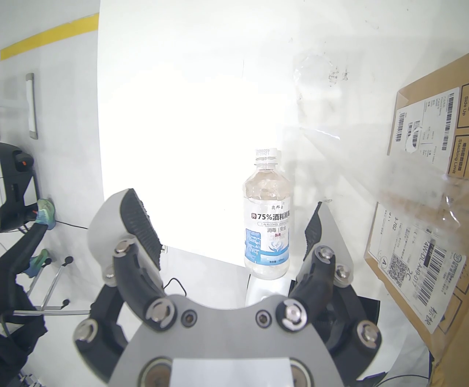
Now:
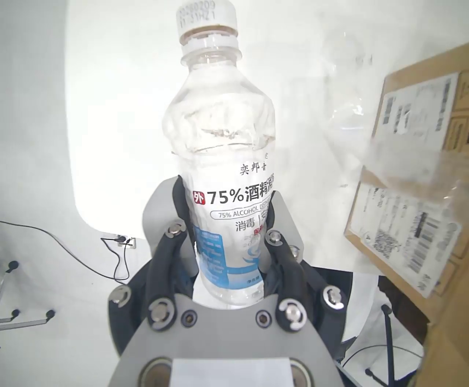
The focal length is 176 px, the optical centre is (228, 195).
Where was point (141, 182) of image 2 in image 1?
[149, 194]
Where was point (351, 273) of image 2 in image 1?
[378, 302]
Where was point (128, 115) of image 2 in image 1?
[140, 142]
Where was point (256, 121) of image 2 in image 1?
moved
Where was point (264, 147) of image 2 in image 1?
moved
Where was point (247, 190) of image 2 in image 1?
moved
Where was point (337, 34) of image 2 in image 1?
[307, 56]
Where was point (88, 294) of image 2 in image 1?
hidden
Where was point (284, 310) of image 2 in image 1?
on the gripper
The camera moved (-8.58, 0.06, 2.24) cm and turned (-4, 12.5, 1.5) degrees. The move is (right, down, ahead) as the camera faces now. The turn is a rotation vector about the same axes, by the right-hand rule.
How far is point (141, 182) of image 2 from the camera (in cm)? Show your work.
Match in image 1: (149, 194)
Lens distortion: small
Corrected for the turn = (149, 194) rotated by (4, -12.5, -1.5) degrees = (96, 184)
Parallax in x = 96 - 141 = -45 px
Pixels from centre = 96 - 228 = -132 px
Depth = (focal length * move right - pixels from centre * move ahead) / parallax = (176 * (-8.58) - (-132) * 2.24) / (-45) = (-1510.08 - (-295.68)) / (-45) = -1214.4 / (-45) = 27.0 cm
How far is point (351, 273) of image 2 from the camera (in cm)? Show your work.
Match in image 1: (378, 302)
Lens distortion: too large to triangulate
Depth: about 59.7 cm
